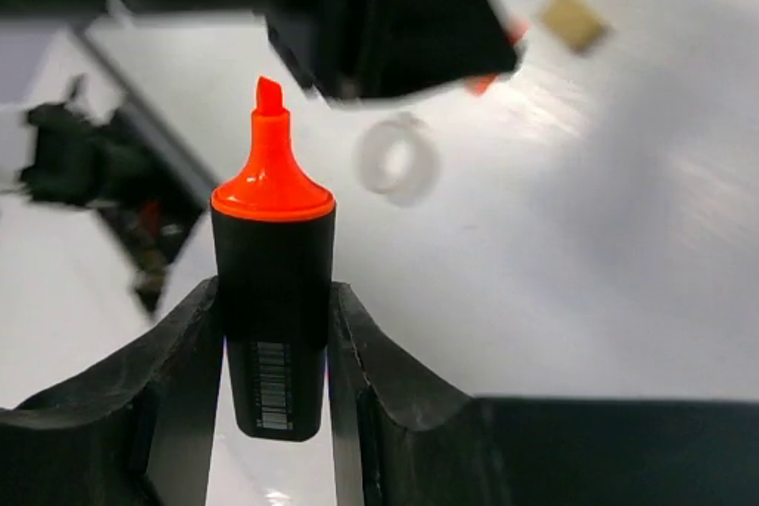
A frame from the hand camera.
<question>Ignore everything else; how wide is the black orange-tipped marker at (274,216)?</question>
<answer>Roughly 2.6cm.</answer>
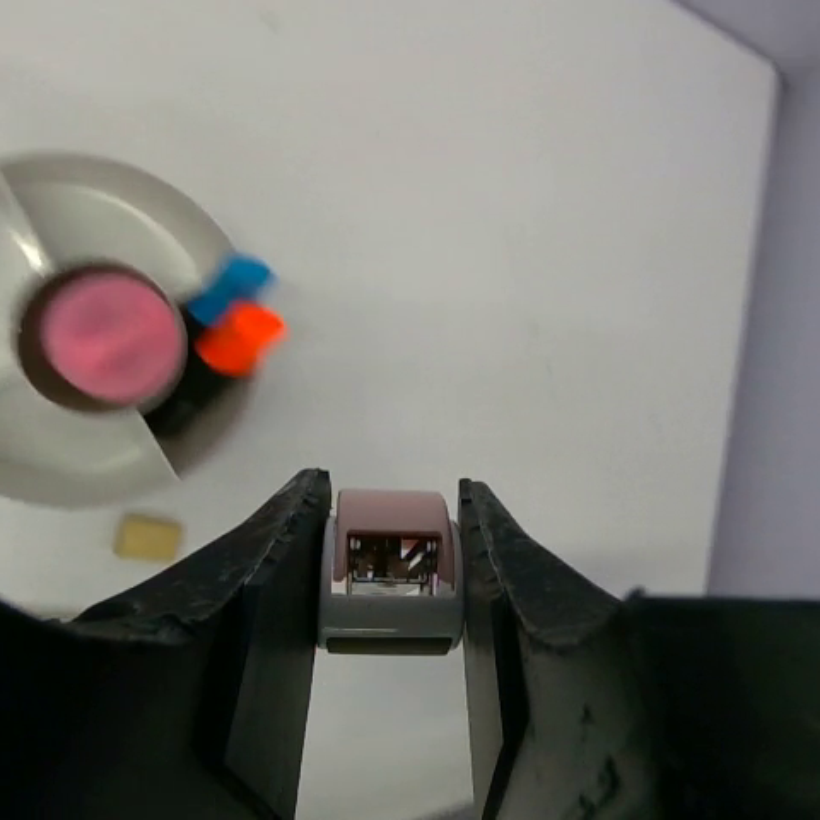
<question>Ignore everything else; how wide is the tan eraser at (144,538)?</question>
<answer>Roughly 2.4cm.</answer>
